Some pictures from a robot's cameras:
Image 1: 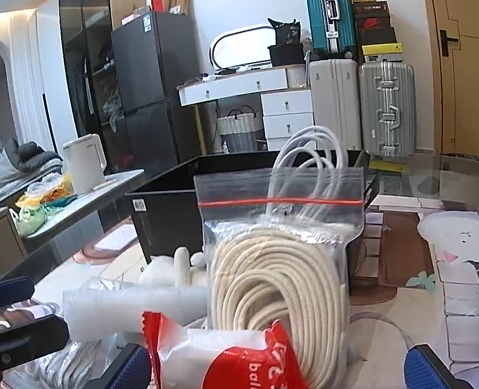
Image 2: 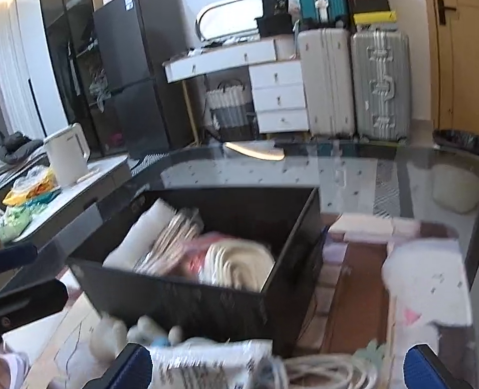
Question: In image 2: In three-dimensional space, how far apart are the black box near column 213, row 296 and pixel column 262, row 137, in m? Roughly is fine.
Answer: 2.1

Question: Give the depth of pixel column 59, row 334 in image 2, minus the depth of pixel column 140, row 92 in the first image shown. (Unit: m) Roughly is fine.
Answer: -2.2

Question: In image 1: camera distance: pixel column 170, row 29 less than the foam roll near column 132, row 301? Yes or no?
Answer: no

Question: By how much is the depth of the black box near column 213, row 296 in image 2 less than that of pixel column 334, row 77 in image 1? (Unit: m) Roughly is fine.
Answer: 1.6

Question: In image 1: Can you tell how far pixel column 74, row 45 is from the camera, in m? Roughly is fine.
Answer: 2.6

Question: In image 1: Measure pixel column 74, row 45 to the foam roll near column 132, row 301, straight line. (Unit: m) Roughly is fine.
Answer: 3.4

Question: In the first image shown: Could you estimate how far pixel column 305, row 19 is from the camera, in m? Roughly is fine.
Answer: 1.9

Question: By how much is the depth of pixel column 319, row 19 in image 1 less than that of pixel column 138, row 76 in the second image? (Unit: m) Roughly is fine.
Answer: 0.5

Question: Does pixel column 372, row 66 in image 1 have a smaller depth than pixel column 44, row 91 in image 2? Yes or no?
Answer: yes

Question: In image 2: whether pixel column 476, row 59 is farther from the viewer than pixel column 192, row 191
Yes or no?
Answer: yes

